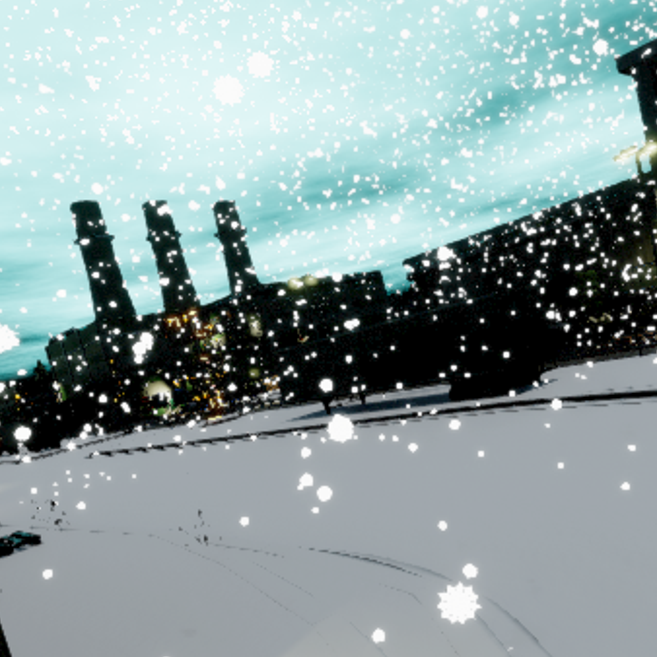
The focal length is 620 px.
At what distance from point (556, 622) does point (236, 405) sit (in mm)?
61946

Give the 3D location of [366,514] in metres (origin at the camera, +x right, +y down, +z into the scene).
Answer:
(0.74, 3.57, 11.59)

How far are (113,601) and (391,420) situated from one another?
15.5 meters

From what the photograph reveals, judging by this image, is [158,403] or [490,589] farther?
[158,403]

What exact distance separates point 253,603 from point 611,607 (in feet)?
14.4

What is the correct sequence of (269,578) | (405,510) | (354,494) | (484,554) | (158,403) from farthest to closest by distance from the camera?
1. (158,403)
2. (354,494)
3. (405,510)
4. (269,578)
5. (484,554)

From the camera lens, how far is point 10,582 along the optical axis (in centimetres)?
1276

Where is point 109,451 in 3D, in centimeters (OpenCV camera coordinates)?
(-1406, 847, 4369)

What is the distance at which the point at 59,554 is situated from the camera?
14139mm

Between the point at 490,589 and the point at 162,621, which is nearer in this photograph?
the point at 490,589

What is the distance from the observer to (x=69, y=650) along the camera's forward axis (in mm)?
8021

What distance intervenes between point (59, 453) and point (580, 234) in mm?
49875

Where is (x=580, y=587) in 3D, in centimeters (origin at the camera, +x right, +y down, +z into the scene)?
(269, 281, 609)

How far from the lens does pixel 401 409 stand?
25534 mm

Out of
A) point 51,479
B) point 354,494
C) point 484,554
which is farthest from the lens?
point 51,479

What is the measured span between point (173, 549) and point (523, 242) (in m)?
46.5

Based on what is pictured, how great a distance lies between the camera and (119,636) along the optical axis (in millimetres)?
7986

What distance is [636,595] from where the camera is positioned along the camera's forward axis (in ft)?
18.3

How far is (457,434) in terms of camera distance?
1766 centimetres

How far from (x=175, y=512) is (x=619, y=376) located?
46.2ft

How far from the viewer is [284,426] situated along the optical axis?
3050 centimetres

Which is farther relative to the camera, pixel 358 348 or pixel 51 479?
pixel 51 479

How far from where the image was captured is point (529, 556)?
7.32 meters
